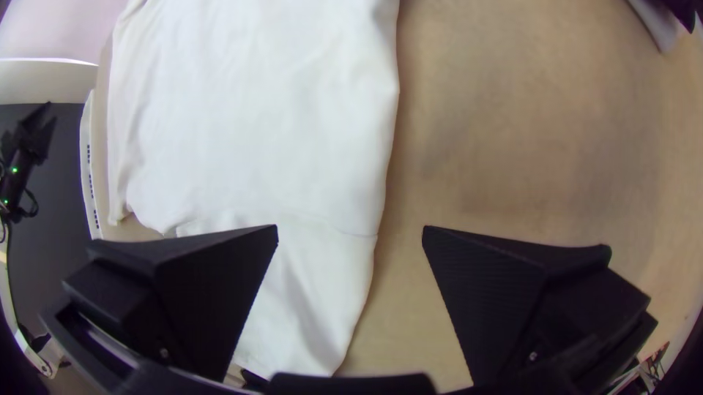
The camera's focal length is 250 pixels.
* **measured depth of the surface at <301, 137>:** 16cm
* **viewer distance to the surface at <378, 314>:** 15cm
* **est. distance the surface at <244, 145> to the surface at <288, 34>:** 9cm
* **camera range to the surface at <513, 105>:** 11cm
* **the surface at <288, 34> distance to camera:** 16cm
* **the surface at <504, 103> range from camera:** 11cm
* **line length the surface at <301, 137> to the surface at <378, 314>:** 13cm
* **the surface at <513, 105>–the surface at <217, 64> distance:** 22cm
